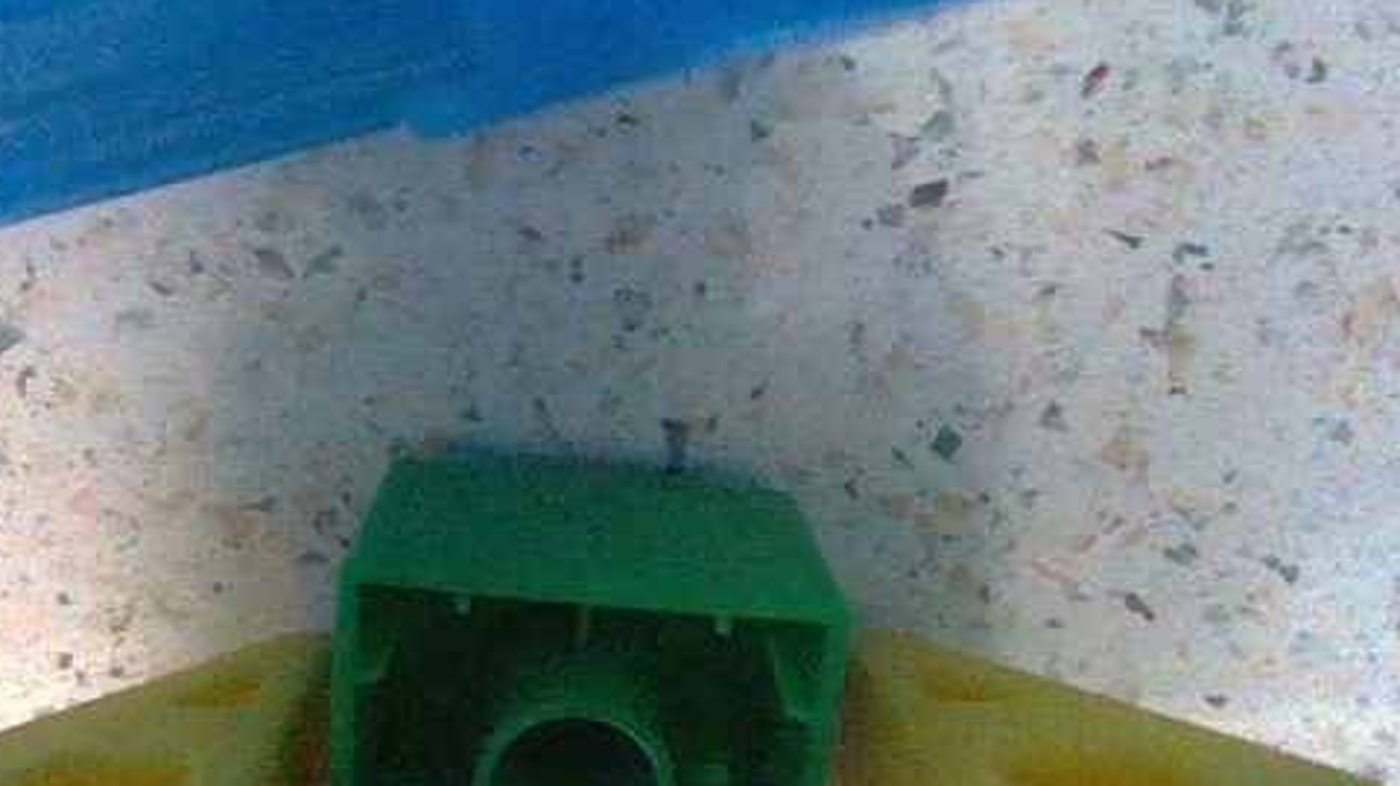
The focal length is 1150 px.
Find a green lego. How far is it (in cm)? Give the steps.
Location: (594, 655)
Endpoints: (335, 704), (835, 720)
Apparent size = sqrt((835 - 335)**2 + (720 - 704)**2) = 500 px
Actual size ~ 3.3 cm
Distance from the camera = focal length * actual size / apparent size = 1150 * 3.3 / 500 = 7.6 cm
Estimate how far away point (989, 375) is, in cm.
9.2
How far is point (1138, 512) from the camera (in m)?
0.094
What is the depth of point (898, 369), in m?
0.091
